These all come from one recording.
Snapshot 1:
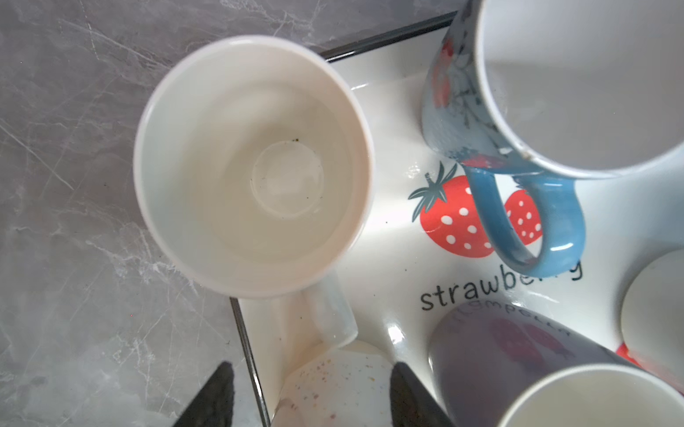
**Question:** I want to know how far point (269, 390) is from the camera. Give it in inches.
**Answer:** 7.8 inches.

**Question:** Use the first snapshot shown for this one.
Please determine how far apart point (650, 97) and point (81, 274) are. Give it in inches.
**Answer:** 12.7 inches.

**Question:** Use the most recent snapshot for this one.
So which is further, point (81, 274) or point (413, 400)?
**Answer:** Point (81, 274).

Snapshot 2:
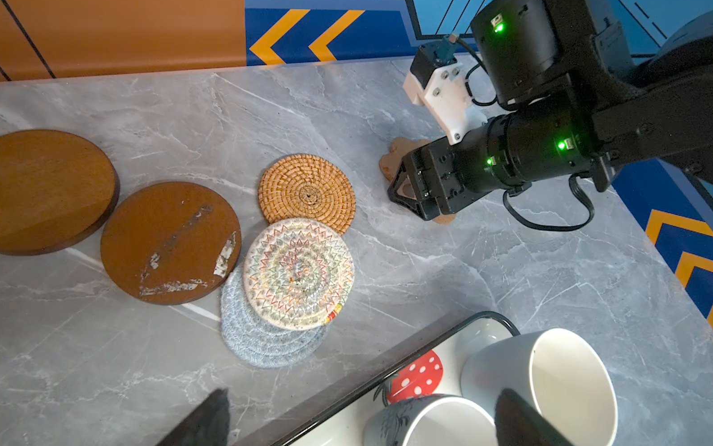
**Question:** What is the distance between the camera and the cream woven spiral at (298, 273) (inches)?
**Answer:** 11.5 inches.

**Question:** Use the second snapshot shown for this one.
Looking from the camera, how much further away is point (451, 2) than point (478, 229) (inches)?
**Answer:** 3.5 inches.

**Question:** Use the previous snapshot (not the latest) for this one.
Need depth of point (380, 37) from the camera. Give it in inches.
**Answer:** 7.2 inches.

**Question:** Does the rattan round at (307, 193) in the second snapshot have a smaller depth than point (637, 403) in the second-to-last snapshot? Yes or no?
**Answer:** No.

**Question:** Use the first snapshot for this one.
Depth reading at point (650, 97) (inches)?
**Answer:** 4.7 inches.

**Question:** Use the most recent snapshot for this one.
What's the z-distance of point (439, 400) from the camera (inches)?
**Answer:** 7.3 inches.

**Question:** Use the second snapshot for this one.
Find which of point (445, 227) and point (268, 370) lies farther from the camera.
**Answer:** Point (445, 227).

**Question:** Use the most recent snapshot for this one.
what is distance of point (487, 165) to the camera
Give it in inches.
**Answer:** 10.2 inches.

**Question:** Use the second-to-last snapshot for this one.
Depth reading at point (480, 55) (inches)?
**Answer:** 3.7 inches.

